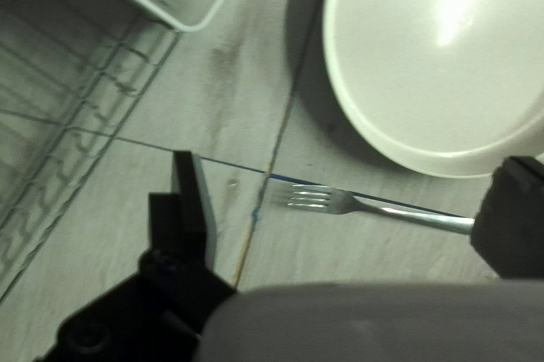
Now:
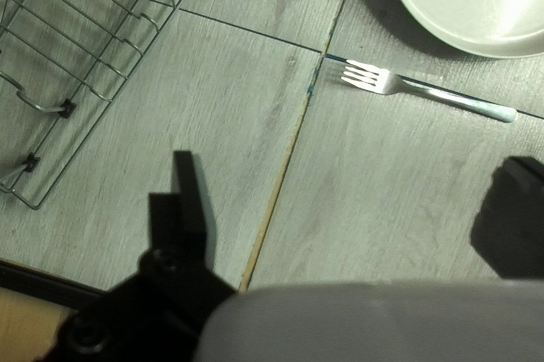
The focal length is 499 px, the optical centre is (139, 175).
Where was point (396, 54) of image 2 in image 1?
[347, 170]
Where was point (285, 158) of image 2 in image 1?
hidden
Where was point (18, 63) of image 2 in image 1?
out of view
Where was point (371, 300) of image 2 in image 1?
on the gripper
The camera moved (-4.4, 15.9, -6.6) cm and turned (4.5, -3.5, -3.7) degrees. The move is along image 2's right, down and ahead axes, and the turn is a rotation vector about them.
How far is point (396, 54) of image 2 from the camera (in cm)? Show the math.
Match in image 1: (347, 170)
Lens distortion: small
Without the rotation = (347, 170) rotated by (-4.5, 3.5, 3.7) degrees = (383, 225)
Disparity in y = 225 - 54 = 171 px
Pixels from centre = 225 - 175 = 50 px
Depth = (focal length × move down - pixels from centre × move ahead) / disparity = (499 × 15.9 - 50 × (-6.6)) / 171 = (7934.1 - (-330)) / 171 = 8264.1 / 171 = 48.3 cm
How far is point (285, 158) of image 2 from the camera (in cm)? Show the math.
Match in image 1: hidden, so can't triangulate
Depth by eye ≈ 50.1 cm
